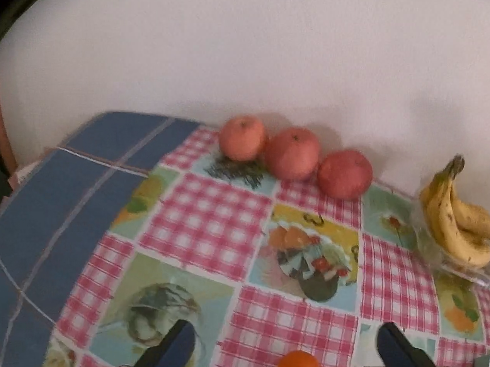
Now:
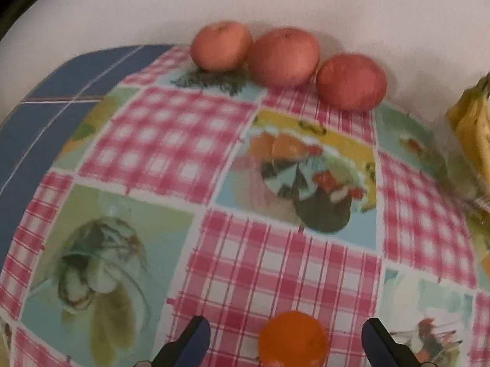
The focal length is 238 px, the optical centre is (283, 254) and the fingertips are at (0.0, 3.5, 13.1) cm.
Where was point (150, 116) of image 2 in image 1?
[193, 204]
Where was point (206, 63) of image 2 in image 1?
[231, 154]
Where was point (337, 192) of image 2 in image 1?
[328, 272]
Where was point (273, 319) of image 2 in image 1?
[285, 356]
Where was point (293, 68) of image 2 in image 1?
[300, 168]
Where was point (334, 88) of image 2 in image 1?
[330, 183]
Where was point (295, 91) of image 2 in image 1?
[301, 182]
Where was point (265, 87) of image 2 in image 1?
[278, 180]
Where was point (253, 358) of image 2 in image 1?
out of view
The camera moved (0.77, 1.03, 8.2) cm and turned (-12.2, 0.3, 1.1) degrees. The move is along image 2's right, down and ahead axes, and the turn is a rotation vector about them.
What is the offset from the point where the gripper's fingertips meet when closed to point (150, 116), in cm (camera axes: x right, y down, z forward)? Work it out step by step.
Match in image 1: (193, 204)
Lens distortion: too large to triangulate
Depth ≈ 15.5 cm
Right of the camera ≈ -11.5 cm
Down from the camera ≈ -11.9 cm
Offset = (right, down, depth) − fingertips = (-11.5, -11.9, 15.5) − (0.0, 3.5, 13.1) = (-11.5, -15.4, 2.4) cm
If I closed now, would that point be between the fingertips? no
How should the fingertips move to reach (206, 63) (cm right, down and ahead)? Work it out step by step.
Match in image 1: (231, 154)
Lens distortion: too large to triangulate
Depth ≈ 18.1 cm
Right of the camera ≈ -8.3 cm
Down from the camera ≈ -20.4 cm
Offset = (right, down, depth) − fingertips = (-8.3, -20.4, 18.1) − (0.0, 3.5, 13.1) = (-8.3, -23.9, 5.0) cm
If I closed now, would that point be between the fingertips? no
